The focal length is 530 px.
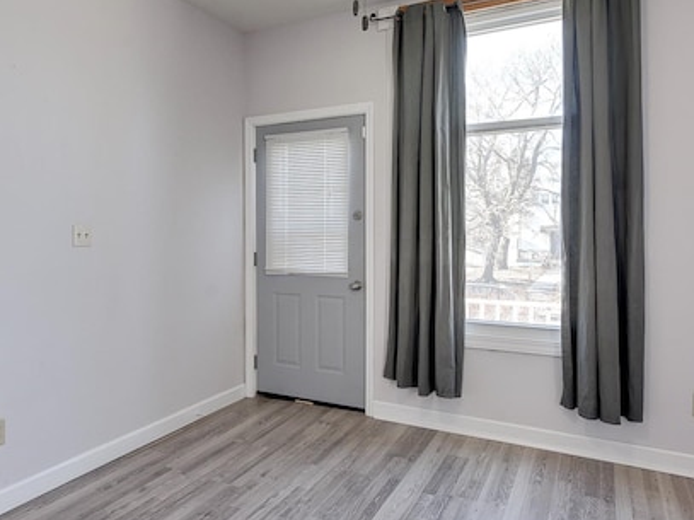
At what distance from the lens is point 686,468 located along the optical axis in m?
2.86

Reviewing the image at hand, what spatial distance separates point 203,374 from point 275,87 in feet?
6.99

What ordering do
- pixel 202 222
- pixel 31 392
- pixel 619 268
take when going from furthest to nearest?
pixel 202 222
pixel 619 268
pixel 31 392

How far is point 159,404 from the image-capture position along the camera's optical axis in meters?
3.21

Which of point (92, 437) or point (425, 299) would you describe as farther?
point (425, 299)

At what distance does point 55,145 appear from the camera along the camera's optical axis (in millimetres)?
2517

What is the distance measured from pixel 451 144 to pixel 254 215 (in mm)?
1567

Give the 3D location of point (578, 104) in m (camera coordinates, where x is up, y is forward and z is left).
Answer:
(0.84, 2.91, -1.24)

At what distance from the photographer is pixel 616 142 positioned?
2870mm

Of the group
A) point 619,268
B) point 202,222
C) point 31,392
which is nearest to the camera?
point 31,392

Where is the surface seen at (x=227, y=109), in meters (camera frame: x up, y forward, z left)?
(1.10, 3.78, 0.88)

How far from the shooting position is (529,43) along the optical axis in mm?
3189

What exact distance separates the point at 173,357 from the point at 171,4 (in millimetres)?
2241

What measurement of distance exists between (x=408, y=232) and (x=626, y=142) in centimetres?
127

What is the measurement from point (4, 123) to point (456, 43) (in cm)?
251

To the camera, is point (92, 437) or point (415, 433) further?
point (415, 433)

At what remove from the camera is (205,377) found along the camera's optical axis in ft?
11.8

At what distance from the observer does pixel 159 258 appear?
3.19 m

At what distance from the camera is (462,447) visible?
3.18 meters

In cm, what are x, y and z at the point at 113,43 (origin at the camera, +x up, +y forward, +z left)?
(121, 283, 131)

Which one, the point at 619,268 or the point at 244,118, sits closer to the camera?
the point at 619,268

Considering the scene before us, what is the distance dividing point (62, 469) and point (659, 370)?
313cm

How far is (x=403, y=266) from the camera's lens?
3.36 metres
